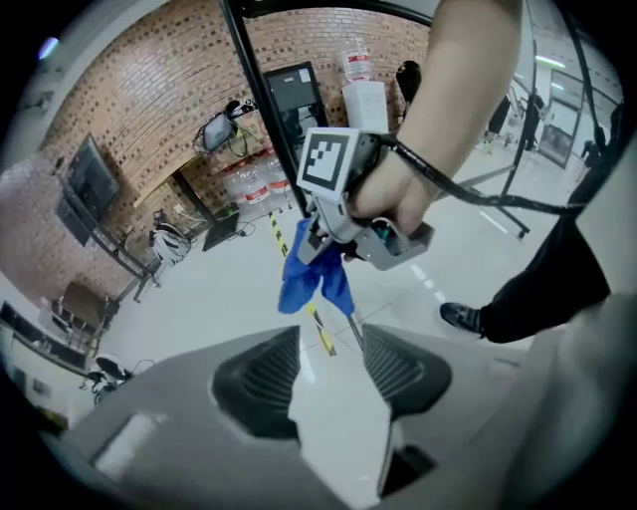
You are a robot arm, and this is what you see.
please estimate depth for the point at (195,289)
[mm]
Depth: 903 millimeters.
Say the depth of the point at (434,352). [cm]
It's 5.8 centimeters away.
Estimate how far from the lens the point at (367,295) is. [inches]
About 24.7 inches from the camera.
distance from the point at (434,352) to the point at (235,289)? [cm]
Approximately 98.2 centimeters.
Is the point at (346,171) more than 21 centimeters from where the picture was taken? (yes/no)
No
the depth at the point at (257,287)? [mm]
Somewhere near 794 millimeters.
